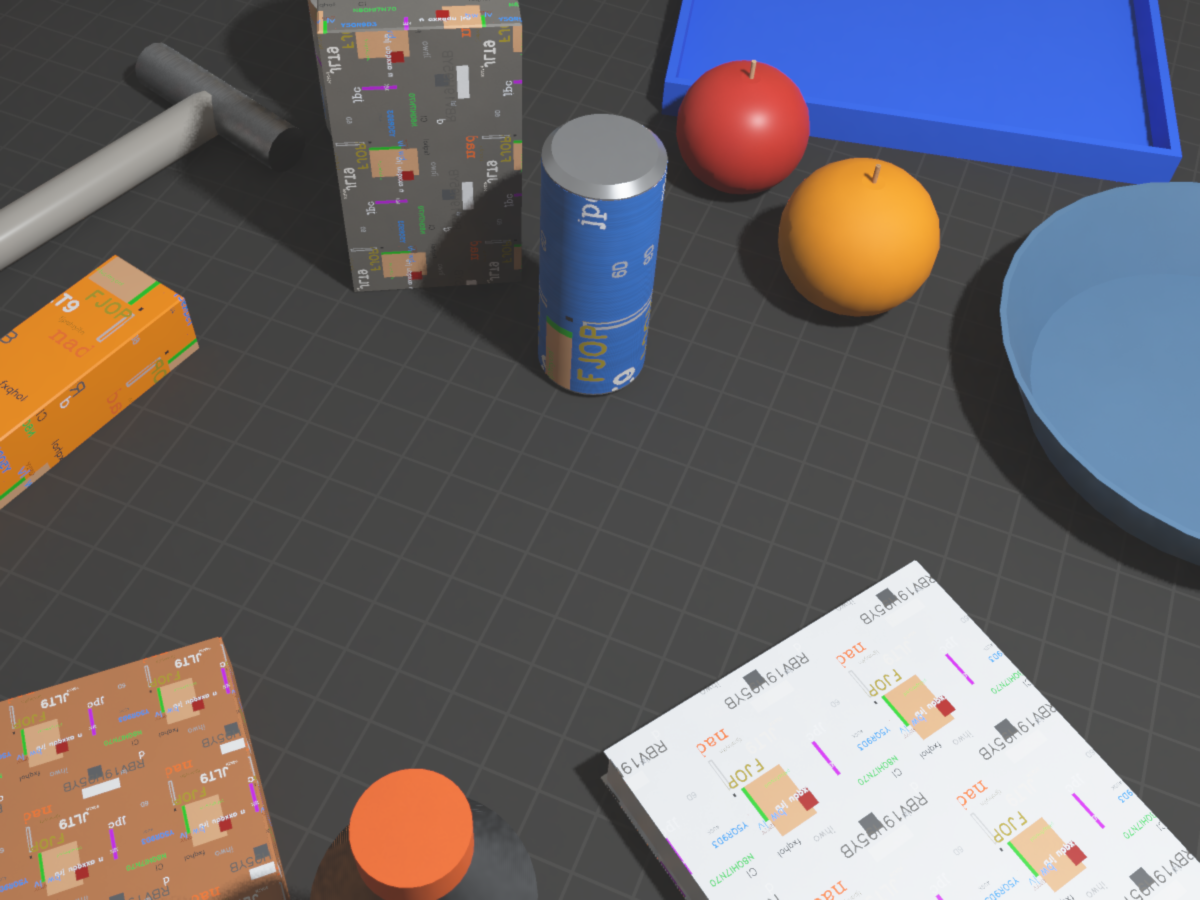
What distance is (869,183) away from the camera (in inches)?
24.91

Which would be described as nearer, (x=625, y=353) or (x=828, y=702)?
(x=828, y=702)

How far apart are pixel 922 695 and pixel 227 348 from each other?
1.206ft

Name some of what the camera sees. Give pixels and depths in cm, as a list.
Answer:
- hammer (150,149): 70.0 cm
- box (426,138): 60.0 cm

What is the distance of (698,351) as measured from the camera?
661mm

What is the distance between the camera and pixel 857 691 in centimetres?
52.2

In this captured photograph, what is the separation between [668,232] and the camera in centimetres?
71.2

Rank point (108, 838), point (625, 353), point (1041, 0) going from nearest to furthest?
point (108, 838), point (625, 353), point (1041, 0)

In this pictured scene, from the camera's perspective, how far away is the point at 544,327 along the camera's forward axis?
0.618 m

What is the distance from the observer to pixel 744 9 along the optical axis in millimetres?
833

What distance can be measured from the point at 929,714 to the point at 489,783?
17.6 centimetres

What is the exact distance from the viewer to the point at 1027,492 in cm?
61.8

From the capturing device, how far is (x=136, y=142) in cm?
69.7

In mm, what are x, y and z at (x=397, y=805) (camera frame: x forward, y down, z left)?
(324, 88, 50)

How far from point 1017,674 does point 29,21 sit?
0.677 m

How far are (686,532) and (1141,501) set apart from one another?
8.47 inches

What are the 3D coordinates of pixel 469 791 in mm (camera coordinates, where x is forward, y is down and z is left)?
(516, 135, 51)

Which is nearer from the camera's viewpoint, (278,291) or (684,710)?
(684,710)
